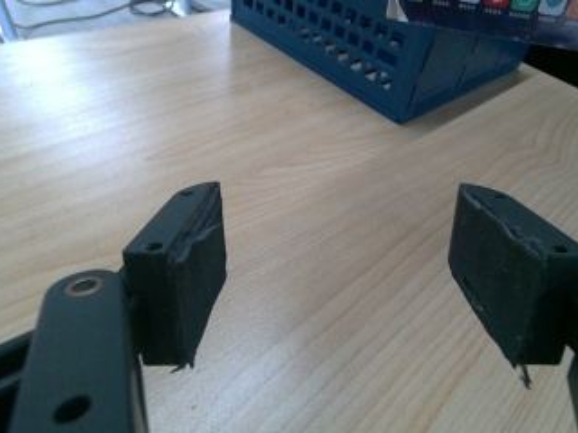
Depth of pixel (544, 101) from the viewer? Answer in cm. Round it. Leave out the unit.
41
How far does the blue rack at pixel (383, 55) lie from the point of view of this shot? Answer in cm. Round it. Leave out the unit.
33
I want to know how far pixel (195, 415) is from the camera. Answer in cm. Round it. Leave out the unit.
17
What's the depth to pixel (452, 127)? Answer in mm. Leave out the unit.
352
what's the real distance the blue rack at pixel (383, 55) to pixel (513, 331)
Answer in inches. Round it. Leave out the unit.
12
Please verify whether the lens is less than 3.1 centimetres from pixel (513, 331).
No
